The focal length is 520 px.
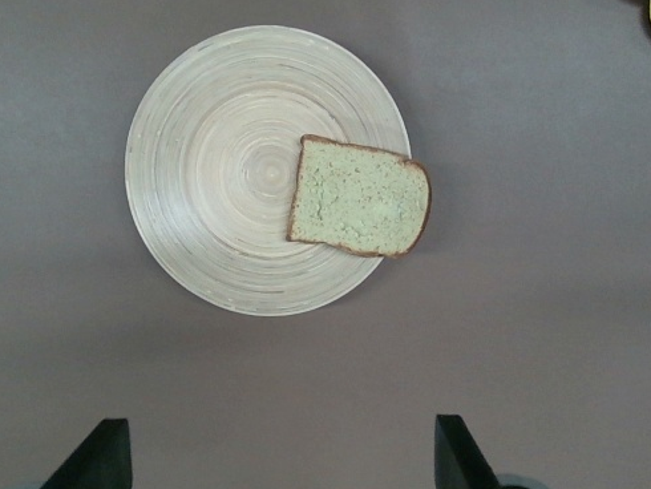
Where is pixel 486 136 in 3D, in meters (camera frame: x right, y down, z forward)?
(0.175, -0.118, 0.557)

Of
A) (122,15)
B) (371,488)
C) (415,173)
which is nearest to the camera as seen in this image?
(415,173)

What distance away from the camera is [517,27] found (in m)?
0.54

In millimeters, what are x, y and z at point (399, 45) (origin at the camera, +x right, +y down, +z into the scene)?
(79, -212, 545)

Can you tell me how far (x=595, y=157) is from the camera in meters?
0.56

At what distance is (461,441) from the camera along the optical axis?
0.432 feet

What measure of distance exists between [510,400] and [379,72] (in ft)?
1.32

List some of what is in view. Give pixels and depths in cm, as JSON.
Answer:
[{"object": "bread", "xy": [360, 197], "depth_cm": 52.7}, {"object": "plate", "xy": [214, 173], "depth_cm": 56.3}]

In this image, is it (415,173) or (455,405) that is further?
(455,405)

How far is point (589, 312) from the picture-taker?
0.59 metres

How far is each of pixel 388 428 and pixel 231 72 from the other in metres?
0.44

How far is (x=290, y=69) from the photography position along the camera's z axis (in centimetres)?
52.9

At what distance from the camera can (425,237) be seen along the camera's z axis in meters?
0.58

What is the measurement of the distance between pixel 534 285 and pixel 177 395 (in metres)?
0.44

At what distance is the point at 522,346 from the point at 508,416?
0.09 m

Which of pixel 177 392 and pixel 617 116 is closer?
pixel 617 116

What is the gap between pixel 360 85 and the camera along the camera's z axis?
52.4cm

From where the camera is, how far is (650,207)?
0.56 m
